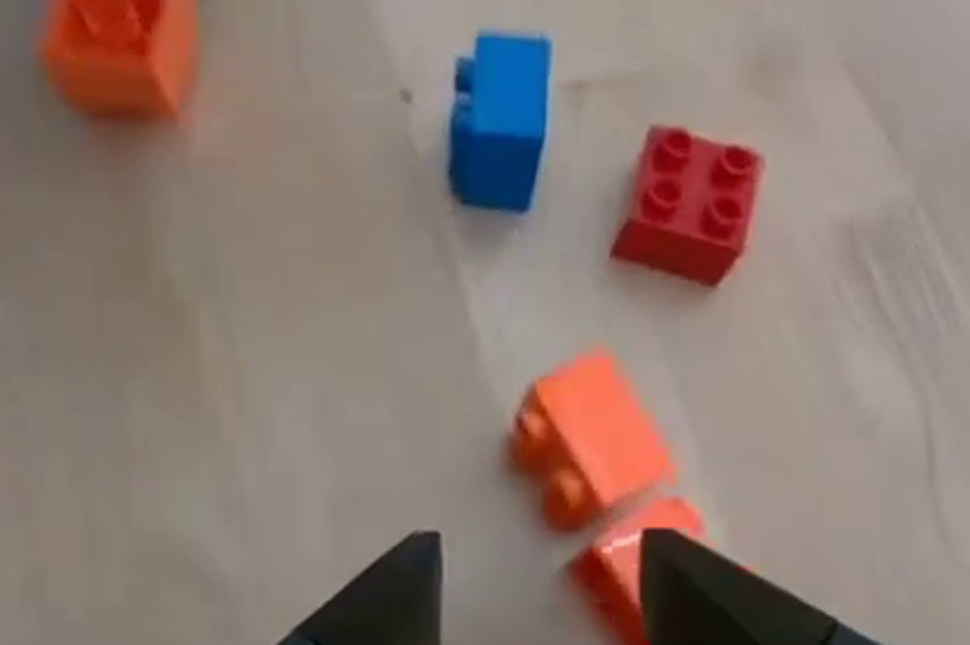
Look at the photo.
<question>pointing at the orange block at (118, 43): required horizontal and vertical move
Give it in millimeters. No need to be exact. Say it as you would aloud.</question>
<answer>one hundred three millimetres to the left, eighty millimetres up</answer>
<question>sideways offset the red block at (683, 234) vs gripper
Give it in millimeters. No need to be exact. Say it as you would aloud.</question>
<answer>forty-five millimetres to the right</answer>
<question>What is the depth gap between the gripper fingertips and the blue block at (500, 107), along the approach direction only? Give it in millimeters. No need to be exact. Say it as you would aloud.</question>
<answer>one hundred ten millimetres</answer>
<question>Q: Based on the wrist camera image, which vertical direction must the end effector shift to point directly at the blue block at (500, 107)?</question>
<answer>up</answer>
